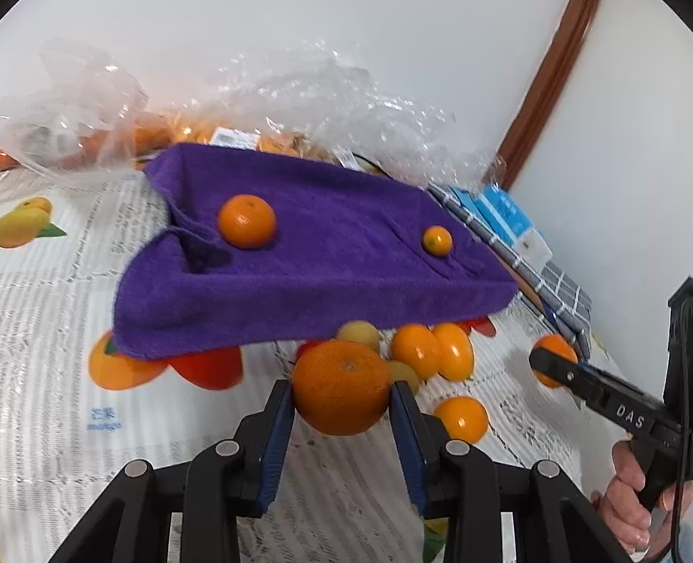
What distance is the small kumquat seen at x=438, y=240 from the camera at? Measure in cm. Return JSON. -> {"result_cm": 32.7}
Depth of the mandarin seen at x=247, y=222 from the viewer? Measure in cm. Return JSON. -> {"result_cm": 20.0}
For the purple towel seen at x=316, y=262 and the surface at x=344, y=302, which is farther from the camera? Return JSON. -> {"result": "purple towel seen at x=316, y=262"}
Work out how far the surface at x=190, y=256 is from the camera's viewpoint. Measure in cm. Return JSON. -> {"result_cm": 15.6}
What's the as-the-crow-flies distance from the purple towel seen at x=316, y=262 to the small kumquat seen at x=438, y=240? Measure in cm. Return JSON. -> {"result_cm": 15.4}
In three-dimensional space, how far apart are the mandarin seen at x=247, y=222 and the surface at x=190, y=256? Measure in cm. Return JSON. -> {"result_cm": 5.5}
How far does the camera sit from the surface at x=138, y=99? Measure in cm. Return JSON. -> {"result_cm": 24.6}
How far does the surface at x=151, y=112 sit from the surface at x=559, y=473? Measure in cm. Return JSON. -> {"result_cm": 48.7}
